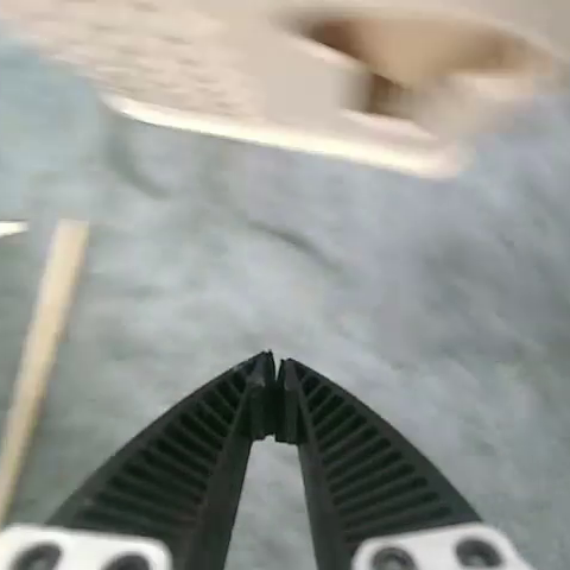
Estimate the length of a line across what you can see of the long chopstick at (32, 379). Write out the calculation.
Real size ≈ 1.3 cm
Opposite edges: (17, 375), (47, 383)
Size in pixels = √((47 − 17)² + (383 − 375)²) = 31 px
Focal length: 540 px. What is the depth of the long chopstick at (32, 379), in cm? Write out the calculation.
Distance from the camera = focal length × real size / size in pixels = 540 × 1.3 / 31 = 22.6 cm
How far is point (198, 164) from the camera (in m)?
0.220
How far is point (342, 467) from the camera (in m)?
0.093
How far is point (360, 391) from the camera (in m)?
0.222
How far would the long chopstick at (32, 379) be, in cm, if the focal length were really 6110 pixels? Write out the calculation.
Distance from the camera = focal length × real size / size in pixels = 6110 × 1.3 / 31 = 256.2 cm
